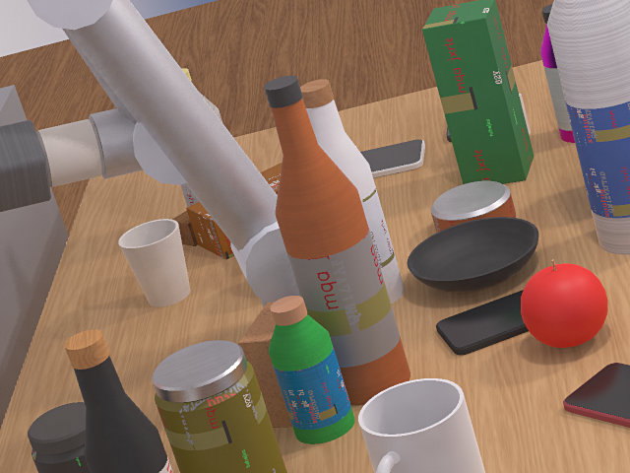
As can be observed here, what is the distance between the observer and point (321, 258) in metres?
1.64

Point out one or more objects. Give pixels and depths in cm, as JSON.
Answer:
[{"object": "bottle", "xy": [334, 252], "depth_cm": 164.2}, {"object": "bowl", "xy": [474, 254], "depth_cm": 191.0}]

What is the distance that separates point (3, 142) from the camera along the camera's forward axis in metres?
1.70

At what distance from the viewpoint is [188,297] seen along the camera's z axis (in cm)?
202.4

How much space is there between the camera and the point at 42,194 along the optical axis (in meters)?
1.71

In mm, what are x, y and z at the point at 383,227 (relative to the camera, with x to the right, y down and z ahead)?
(67, -9, 1856)

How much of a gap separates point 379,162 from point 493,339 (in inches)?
20.06

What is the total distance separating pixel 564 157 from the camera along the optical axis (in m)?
2.09

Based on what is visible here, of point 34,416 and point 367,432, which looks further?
point 34,416

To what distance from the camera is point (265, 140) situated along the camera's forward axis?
2.40 m

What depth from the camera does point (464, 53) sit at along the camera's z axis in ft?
6.59

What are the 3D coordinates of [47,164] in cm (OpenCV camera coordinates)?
(-24.0, -6.5, 170.1)

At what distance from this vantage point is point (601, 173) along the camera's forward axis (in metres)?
1.80

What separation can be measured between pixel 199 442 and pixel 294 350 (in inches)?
5.21

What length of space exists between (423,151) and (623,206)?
17.31 inches

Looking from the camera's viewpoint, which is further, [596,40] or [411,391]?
[596,40]

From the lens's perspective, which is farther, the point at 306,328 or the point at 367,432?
the point at 306,328

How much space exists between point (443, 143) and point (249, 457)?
75.6 cm
